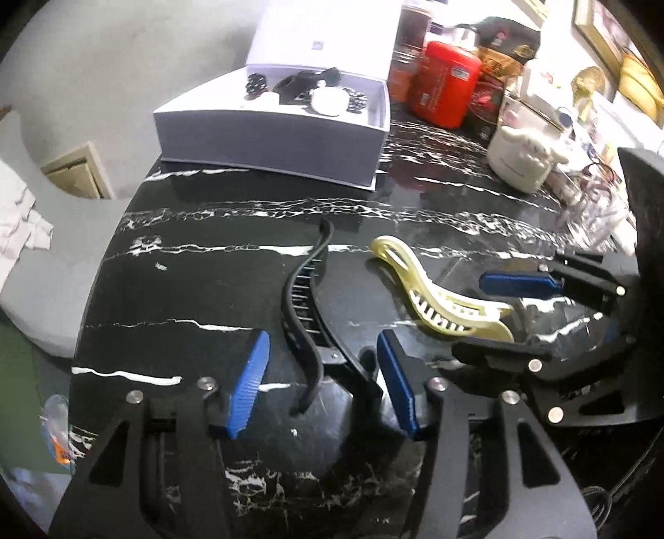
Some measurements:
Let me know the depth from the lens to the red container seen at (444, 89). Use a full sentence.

From the viewpoint of this photo, the red container seen at (444, 89) is 30.7 centimeters away.

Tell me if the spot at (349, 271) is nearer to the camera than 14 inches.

yes

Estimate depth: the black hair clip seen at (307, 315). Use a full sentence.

Measured from the camera, the black hair clip seen at (307, 315) is 14.1 centimeters away.

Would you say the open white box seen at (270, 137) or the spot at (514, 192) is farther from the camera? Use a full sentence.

In this photo, of the open white box seen at (270, 137) and the spot at (514, 192), the more distant one is the spot at (514, 192).

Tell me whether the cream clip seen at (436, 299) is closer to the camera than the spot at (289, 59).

yes

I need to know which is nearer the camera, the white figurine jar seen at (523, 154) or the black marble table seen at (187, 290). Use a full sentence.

Of the white figurine jar seen at (523, 154) and the black marble table seen at (187, 290), the one in front from the camera's view is the black marble table.

